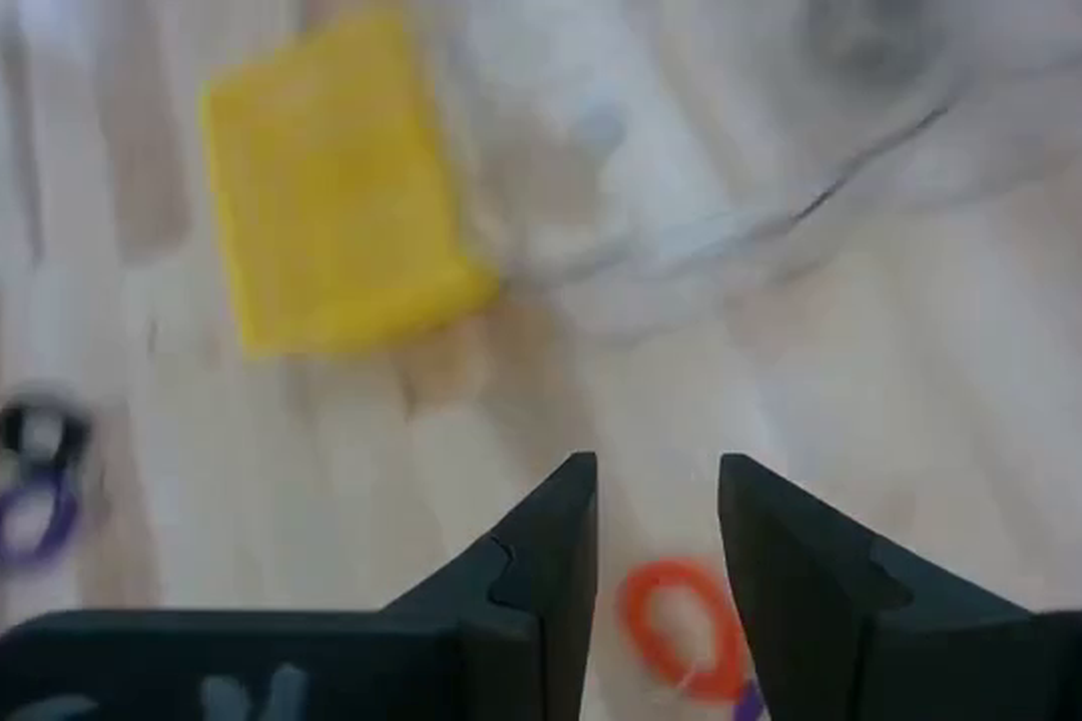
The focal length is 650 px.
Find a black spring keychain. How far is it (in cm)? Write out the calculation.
Position in the image: (41, 421)
Endpoints: (16, 568), (52, 396)
Size in the image = √((52 - 16)² + (568 - 396)²) = 176 px
Physical size ≈ 8.6 cm
Distance = focal length × physical size / size in the image = 650 × 8.6 / 176 = 31.8 cm
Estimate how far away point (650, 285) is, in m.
0.306
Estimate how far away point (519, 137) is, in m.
0.341
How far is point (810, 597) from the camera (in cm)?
7.0
